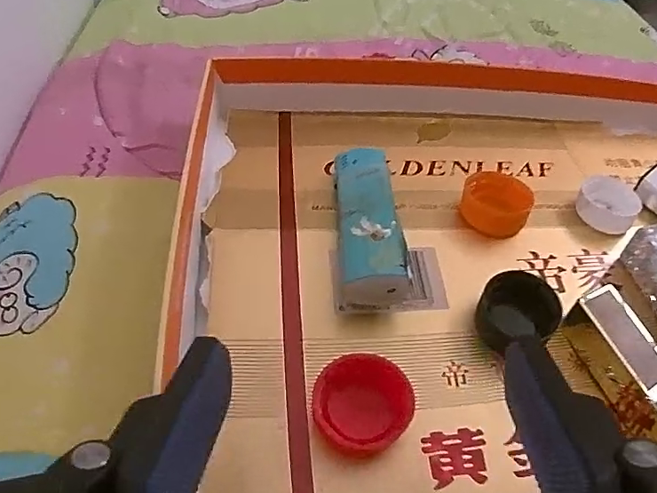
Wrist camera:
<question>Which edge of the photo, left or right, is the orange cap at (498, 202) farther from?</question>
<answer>left</answer>
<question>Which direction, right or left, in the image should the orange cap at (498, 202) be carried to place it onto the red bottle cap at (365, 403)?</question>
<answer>left</answer>
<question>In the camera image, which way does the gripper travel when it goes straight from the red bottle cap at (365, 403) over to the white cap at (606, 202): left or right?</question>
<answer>right</answer>
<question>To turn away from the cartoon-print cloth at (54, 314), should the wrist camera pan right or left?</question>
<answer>right</answer>
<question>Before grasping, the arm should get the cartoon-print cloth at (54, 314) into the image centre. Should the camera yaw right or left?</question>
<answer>left</answer>
